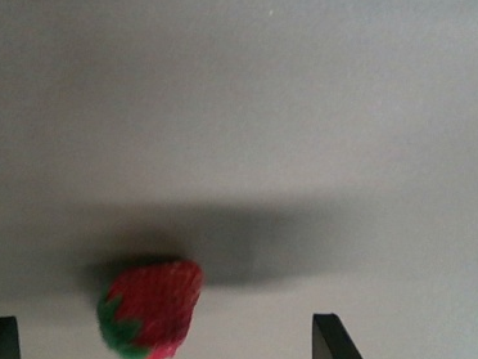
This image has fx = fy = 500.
Width-wise, the strawberry comes in at three centimetres.
The strawberry lies at roughly fifteen centimetres from the camera.
